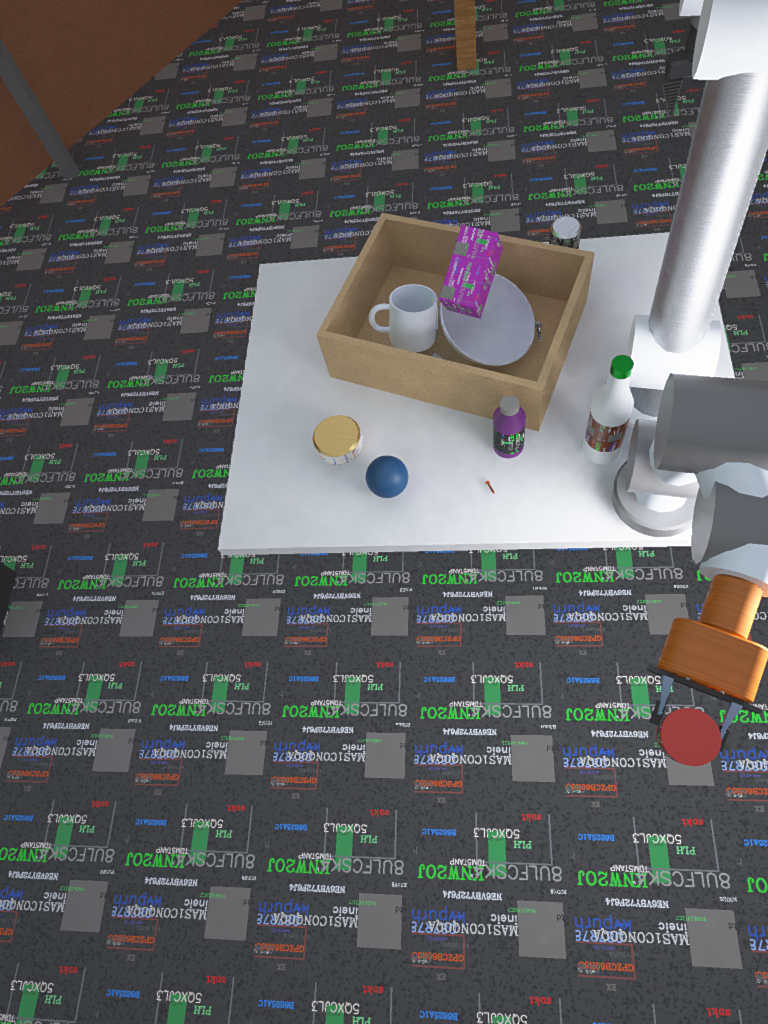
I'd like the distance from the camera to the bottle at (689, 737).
70 cm
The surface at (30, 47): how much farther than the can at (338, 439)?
164 cm
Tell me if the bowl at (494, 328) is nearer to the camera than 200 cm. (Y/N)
Y
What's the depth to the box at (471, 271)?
120 cm
